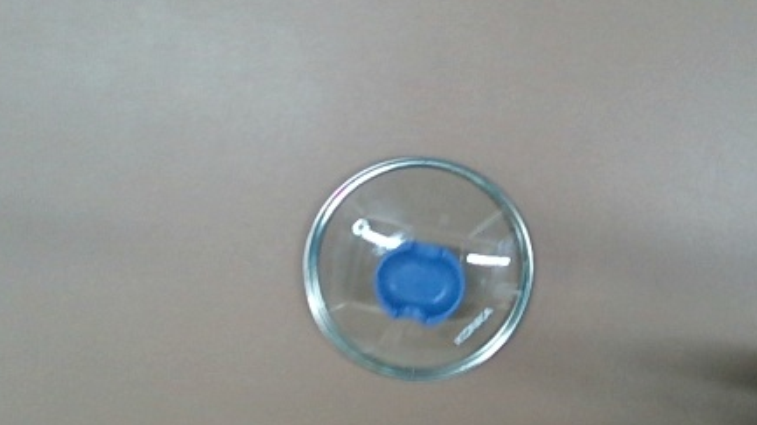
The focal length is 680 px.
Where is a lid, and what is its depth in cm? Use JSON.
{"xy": [418, 256], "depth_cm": 46.8}
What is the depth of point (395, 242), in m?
0.520
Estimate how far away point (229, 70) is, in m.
0.500
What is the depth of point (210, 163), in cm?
50.9
